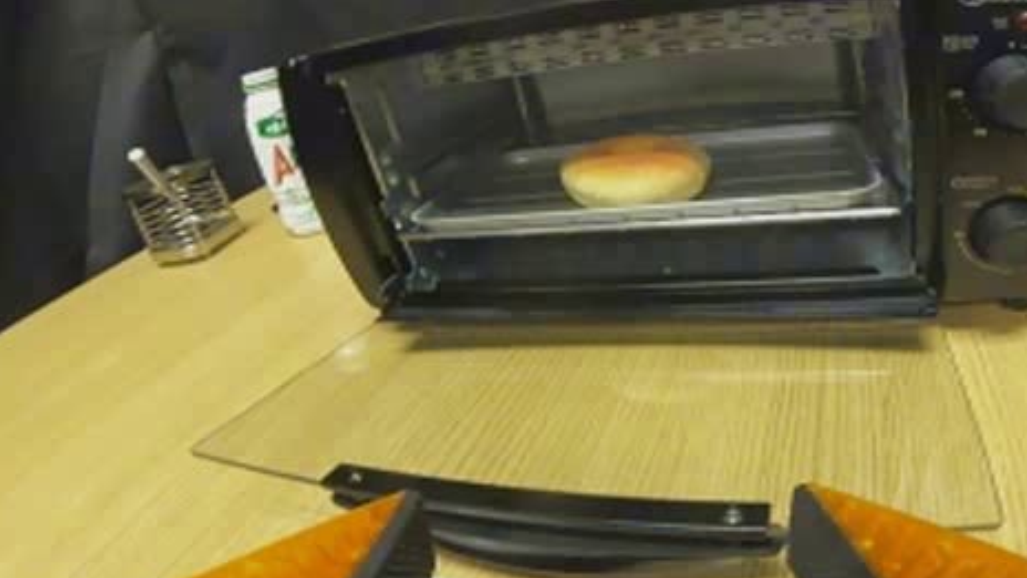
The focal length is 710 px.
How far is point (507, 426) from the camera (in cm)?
31.5
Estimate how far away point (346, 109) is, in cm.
36.3
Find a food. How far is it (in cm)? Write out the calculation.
Position in the image: (645, 167)
Edge pixels: (561, 171), (709, 171)
Span in the image = 709 - 561 = 148 px
Actual span ≈ 7.8 cm
Depth = focal length * actual span / span in the image = 710 * 7.8 / 148 = 37.4 cm
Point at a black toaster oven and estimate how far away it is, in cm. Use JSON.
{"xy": [822, 233], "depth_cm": 32.3}
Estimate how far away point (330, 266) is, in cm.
57.7
